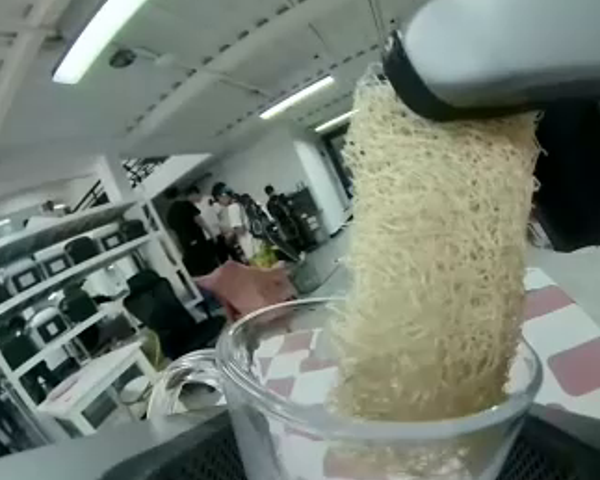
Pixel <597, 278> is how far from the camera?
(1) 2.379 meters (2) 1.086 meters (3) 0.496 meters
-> 2
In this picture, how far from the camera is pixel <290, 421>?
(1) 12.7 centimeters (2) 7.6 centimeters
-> 2
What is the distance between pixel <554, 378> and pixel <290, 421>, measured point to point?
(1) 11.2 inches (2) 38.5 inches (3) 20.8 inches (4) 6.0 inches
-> 1
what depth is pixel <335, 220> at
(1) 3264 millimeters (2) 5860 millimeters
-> 2
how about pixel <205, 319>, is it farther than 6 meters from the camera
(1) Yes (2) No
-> 2
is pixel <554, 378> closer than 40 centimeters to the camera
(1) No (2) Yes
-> 2
